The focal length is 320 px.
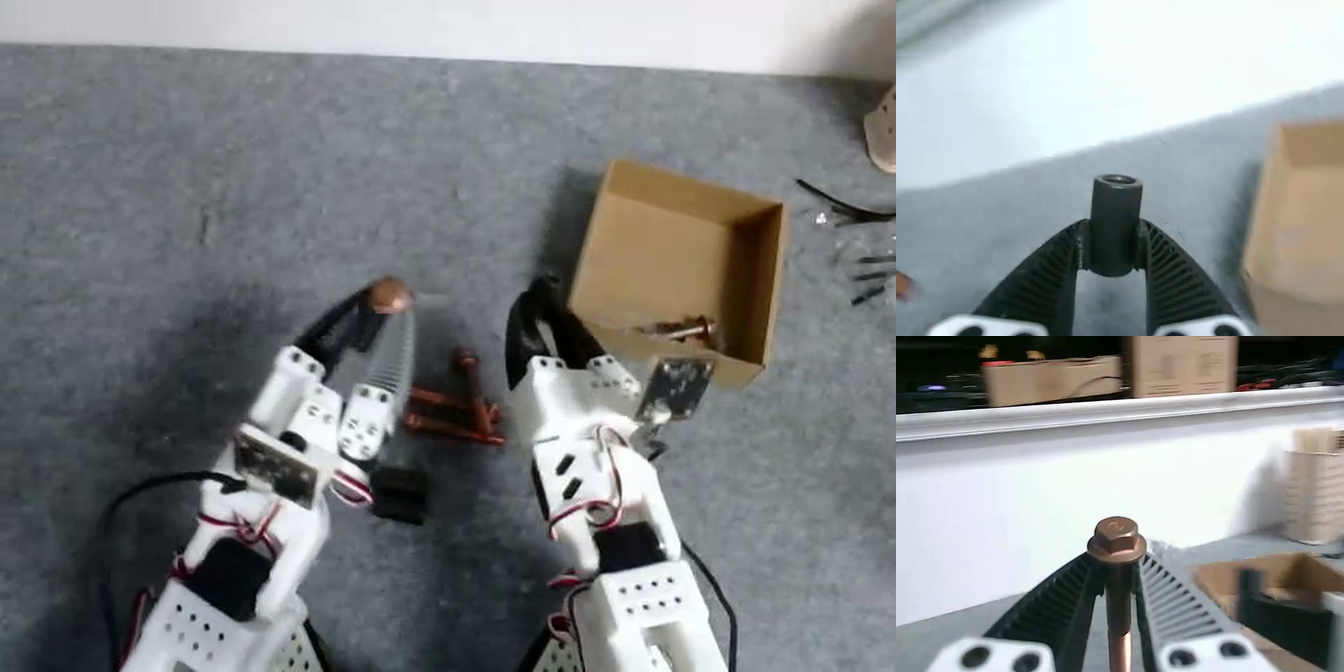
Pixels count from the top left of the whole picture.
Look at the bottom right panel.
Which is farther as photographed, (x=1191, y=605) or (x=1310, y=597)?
(x=1310, y=597)

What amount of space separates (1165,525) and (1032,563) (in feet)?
0.763

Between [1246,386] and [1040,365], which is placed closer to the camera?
[1040,365]

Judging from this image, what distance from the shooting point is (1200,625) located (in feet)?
0.276

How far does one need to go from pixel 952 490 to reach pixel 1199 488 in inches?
15.64

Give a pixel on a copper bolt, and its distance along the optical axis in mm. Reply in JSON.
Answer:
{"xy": [1118, 546], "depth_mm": 116}

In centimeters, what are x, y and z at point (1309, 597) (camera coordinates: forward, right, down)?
(39.1, 23.3, 11.4)

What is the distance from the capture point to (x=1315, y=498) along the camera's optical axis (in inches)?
20.86

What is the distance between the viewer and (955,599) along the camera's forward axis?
43.7 centimetres

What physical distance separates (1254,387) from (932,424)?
1.949ft

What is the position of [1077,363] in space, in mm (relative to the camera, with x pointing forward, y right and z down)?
(447, -61, -199)

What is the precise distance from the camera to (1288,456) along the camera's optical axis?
56.7 centimetres

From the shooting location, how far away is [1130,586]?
11.8 cm

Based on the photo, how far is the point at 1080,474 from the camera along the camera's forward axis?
48.2 centimetres

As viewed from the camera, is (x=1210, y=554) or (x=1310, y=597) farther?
(x=1210, y=554)

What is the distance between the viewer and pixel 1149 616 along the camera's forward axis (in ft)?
0.294

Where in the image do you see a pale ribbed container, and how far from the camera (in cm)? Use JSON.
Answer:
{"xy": [1315, 493], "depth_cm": 52.9}

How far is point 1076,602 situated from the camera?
0.097 m

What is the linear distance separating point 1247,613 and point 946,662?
171 millimetres
